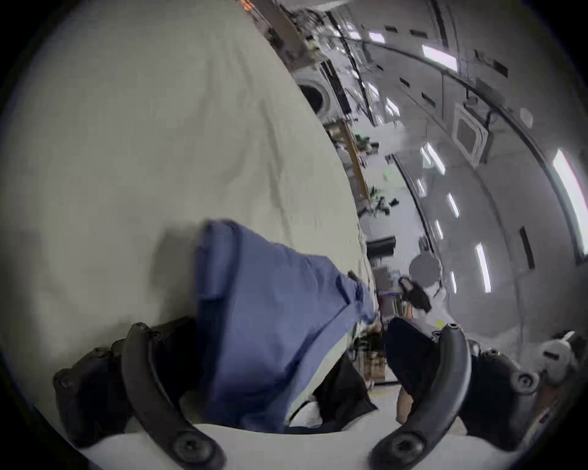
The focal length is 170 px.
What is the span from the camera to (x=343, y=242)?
539 mm

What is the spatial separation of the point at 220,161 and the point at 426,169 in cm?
1027.9

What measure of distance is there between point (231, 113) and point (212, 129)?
0.150 ft

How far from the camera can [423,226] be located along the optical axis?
7.503 meters

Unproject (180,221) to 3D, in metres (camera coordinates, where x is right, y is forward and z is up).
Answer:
(-0.070, 0.093, 0.009)

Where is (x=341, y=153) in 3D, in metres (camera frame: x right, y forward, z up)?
(1.315, 4.376, 2.268)

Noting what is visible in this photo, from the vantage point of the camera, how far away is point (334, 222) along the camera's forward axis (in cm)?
48.4

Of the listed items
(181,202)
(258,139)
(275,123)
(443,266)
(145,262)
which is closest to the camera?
(145,262)

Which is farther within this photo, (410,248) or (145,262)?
(410,248)

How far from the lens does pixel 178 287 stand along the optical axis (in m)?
0.084

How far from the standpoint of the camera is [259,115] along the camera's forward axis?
0.209 metres

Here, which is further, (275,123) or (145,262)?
(275,123)

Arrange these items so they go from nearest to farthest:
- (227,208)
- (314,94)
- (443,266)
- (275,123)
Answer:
(227,208)
(275,123)
(314,94)
(443,266)

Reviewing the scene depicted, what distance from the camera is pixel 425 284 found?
3093mm

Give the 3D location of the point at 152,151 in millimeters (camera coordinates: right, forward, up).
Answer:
(-89, 77, 53)

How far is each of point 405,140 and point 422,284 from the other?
5.772 m

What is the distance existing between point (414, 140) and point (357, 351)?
7.667 meters

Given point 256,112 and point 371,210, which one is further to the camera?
point 371,210

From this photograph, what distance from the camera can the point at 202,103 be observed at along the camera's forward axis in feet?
0.379

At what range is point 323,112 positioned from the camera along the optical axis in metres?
1.297

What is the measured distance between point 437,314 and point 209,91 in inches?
22.75

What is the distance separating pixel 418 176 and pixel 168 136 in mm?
10829

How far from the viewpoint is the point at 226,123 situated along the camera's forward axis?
14.4 centimetres
